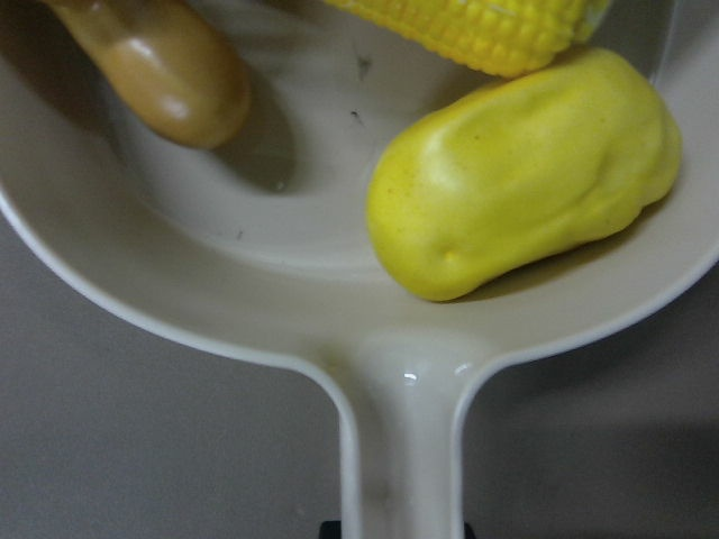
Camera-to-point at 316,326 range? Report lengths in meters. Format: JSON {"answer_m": 0.15}
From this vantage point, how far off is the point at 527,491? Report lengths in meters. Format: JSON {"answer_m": 0.20}
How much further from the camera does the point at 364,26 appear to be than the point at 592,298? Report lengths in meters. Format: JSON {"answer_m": 0.03}
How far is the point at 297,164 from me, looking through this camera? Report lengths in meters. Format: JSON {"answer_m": 0.18}
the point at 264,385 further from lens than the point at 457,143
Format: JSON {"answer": true}
